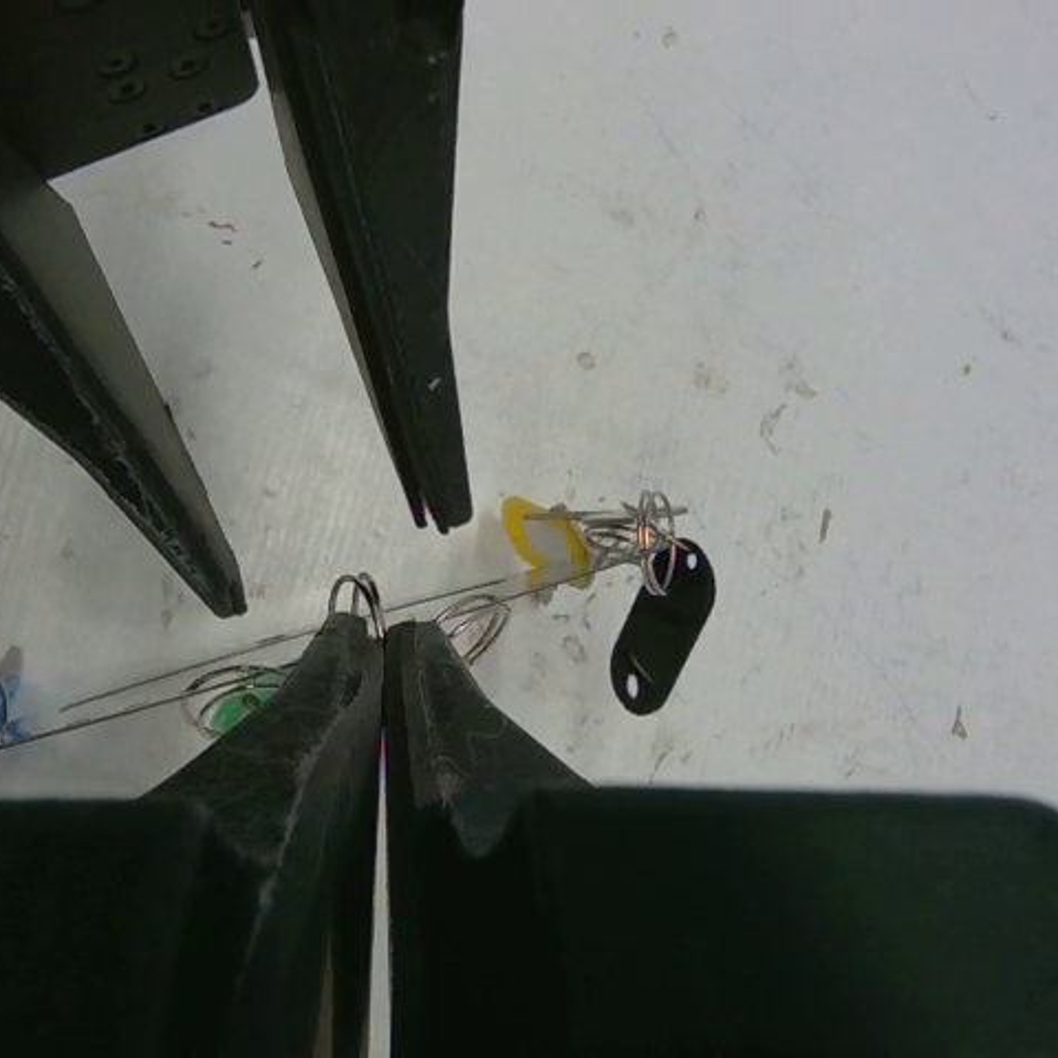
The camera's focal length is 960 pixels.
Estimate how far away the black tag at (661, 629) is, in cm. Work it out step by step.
True span ~ 6.0 cm
Edge pixels: (628, 706), (696, 548)
Apparent span = sqrt((696 - 628)**2 + (706 - 548)**2) = 172 px
Distance from the camera = focal length * true span / apparent span = 960 * 6.0 / 172 = 33.5 cm
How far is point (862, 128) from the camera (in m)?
0.38
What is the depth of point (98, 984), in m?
0.03
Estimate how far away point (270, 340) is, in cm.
30.5
